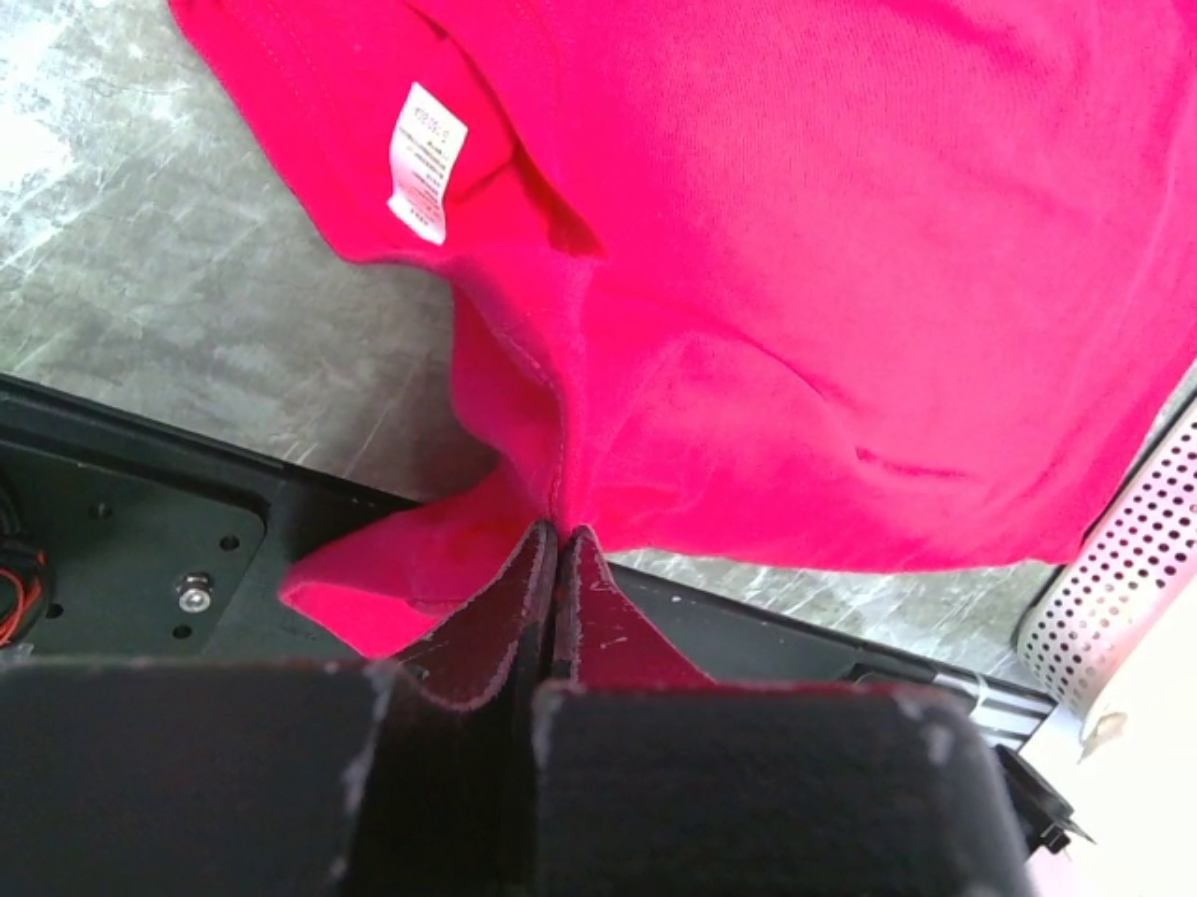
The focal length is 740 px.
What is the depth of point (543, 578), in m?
0.11
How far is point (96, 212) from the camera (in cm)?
20.0
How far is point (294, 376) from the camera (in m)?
0.24
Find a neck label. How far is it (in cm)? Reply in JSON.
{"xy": [429, 161], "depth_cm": 22.0}
